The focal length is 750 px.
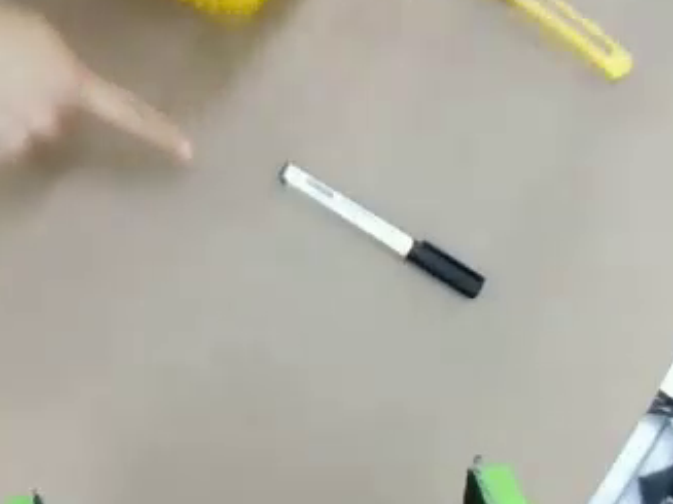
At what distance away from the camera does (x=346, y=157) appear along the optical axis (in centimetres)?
45.1

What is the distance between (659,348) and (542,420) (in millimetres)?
95

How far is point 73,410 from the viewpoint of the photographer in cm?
41.0

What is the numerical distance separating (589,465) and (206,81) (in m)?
0.339

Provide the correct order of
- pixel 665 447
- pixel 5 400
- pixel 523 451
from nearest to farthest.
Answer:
pixel 5 400, pixel 523 451, pixel 665 447

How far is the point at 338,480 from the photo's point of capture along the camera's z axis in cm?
42.1

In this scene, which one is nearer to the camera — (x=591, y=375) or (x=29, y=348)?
(x=29, y=348)

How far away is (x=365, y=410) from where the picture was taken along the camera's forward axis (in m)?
0.429

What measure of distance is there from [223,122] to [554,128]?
0.213m

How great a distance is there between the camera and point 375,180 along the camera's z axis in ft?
1.478

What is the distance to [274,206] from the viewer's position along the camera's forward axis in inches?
17.37

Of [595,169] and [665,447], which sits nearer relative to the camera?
[595,169]

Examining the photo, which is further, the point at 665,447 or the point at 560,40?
the point at 665,447

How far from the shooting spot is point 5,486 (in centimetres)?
39.9

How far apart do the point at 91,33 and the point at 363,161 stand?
0.192 meters

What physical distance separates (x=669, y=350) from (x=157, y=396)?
1.074 ft

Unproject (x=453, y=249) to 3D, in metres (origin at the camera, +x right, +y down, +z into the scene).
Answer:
(0.072, -0.001, 0.449)

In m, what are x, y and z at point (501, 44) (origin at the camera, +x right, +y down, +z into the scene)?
(0.112, -0.136, 0.475)

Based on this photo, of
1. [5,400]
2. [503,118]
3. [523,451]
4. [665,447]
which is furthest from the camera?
[665,447]

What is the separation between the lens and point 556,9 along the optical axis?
1.576 ft

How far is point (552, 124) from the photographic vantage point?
1.540 ft

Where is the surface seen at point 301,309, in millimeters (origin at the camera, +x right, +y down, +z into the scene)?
(-20, 33, 433)

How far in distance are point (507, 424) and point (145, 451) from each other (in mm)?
216
